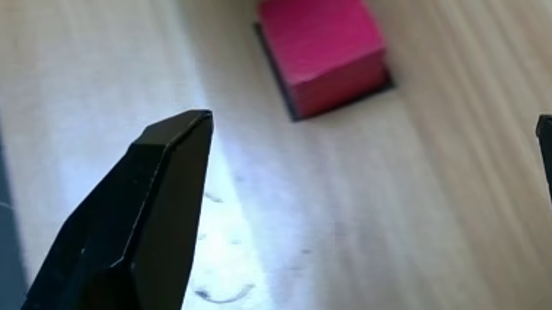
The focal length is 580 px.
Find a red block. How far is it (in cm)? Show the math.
Position in the image: (324, 40)
Edges: (276, 64), (375, 21)
Span in pixels = √((375 - 276)² + (64 - 21)²) = 108 px
Physical span ≈ 4.3 cm
Depth = focal length · physical span / span in pixels = 580 · 4.3 / 108 = 23.1 cm
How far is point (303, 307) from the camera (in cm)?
22.3
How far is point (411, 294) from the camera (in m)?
0.223
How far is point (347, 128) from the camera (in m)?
0.250
